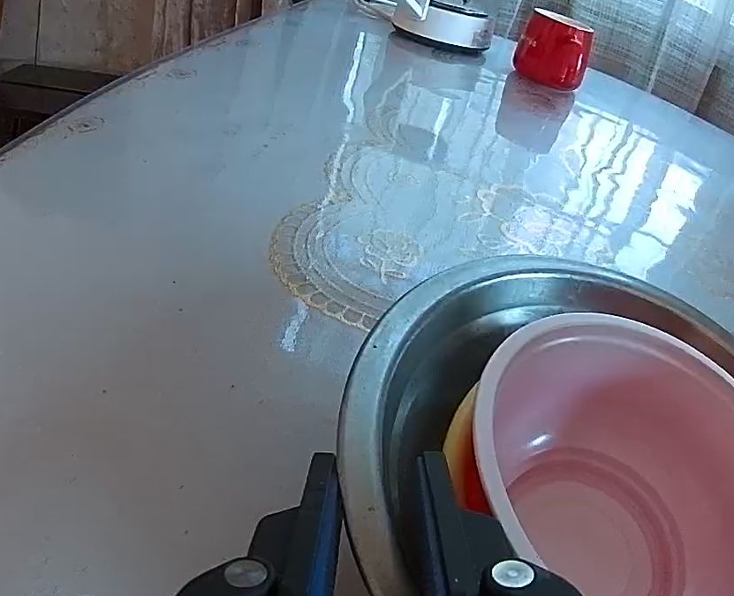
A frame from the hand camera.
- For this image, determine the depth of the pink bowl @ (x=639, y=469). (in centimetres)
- 16.4 cm
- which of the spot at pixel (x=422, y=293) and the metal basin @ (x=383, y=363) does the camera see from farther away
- the spot at pixel (x=422, y=293)
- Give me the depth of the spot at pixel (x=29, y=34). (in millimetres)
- 1263 mm
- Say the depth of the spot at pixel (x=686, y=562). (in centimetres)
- 14.0 cm
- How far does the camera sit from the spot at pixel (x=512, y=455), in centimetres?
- 16.0 cm
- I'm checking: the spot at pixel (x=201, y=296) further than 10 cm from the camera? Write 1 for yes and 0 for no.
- 1
